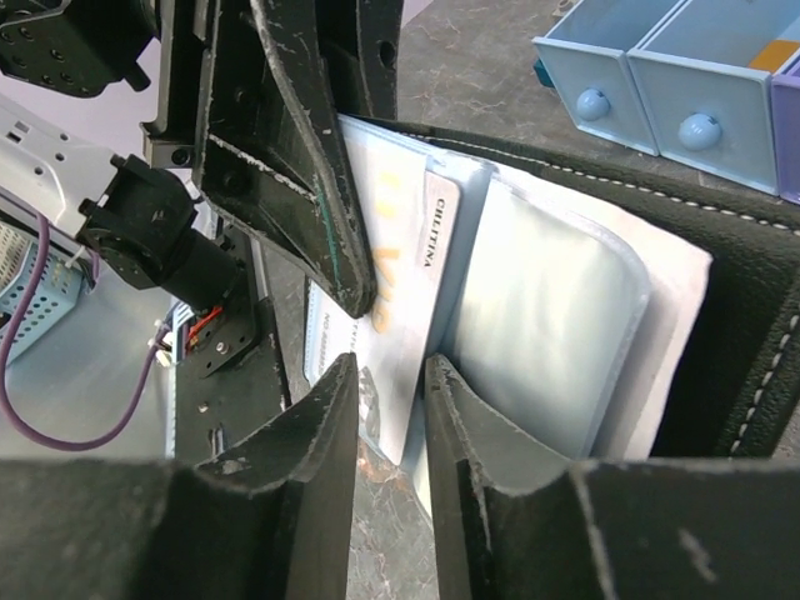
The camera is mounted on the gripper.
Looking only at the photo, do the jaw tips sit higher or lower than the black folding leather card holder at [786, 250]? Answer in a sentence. The jaw tips are lower in the photo.
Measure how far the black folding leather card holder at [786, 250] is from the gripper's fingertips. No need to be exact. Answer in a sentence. The straight-line distance between the gripper tips and the black folding leather card holder at [786, 250] is 9 cm.
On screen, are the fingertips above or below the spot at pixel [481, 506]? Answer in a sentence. In the shot, the fingertips are above the spot at pixel [481, 506].
